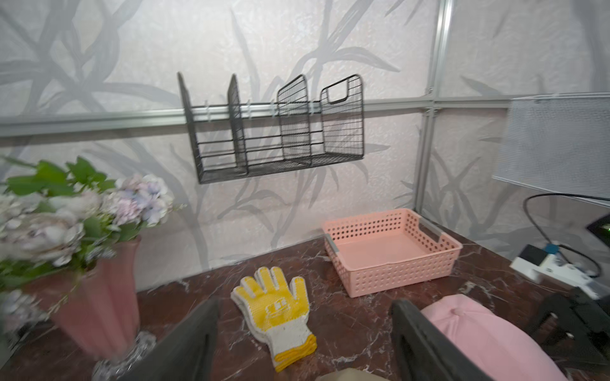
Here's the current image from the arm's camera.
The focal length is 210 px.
To line the gripper up with the glove at [274, 306], it needs to move 0.06 metres left.
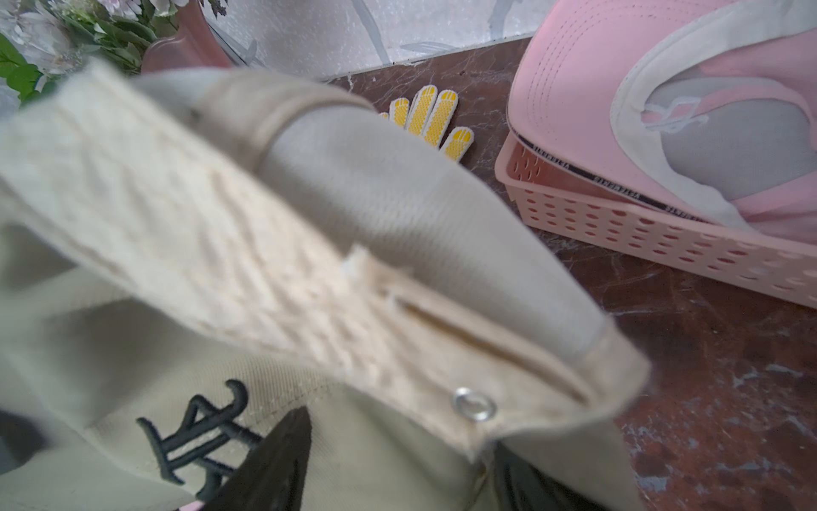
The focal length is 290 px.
To line the gripper up with the yellow glove at [424, 116], it needs to move 0.03 metres right.
